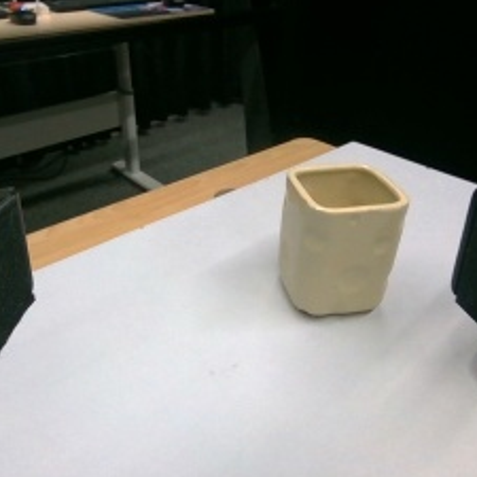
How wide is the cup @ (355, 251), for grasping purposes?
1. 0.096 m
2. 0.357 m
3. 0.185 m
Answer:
1.
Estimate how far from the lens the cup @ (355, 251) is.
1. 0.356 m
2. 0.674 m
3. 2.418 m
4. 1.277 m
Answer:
1.
